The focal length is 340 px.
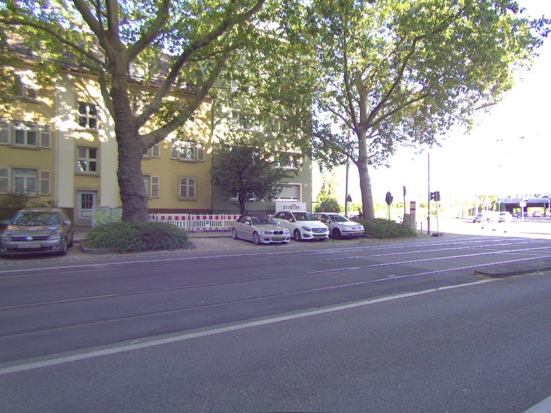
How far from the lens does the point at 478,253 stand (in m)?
10.8

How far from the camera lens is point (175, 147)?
27055mm

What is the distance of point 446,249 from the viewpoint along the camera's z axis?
39.6 ft

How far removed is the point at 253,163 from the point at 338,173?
4517cm

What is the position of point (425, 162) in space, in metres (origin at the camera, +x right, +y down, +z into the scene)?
(10.73, -3.04, 23.62)

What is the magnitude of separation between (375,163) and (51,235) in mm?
21263

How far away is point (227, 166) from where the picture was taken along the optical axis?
2502 cm

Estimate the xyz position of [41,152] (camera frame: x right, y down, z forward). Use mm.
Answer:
(-15114, -3314, 22906)

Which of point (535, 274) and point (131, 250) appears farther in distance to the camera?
point (131, 250)

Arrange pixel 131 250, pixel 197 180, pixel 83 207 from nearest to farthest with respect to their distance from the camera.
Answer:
pixel 131 250 < pixel 83 207 < pixel 197 180

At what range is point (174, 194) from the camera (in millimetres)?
27019

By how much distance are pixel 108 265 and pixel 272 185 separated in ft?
75.9

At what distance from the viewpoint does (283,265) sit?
8.48 meters

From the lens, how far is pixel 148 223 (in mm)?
14286

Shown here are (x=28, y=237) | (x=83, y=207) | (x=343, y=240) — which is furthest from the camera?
(x=83, y=207)

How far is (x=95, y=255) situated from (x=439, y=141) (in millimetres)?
23683

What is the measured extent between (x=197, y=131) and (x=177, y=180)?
413cm

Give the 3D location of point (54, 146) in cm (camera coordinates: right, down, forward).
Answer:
(-1447, -380, 2323)

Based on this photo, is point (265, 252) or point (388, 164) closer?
point (265, 252)

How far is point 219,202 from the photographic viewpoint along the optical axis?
2834 cm

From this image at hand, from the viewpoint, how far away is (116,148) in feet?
47.3

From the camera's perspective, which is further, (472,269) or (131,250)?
(131,250)

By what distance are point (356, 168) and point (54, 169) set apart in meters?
20.0
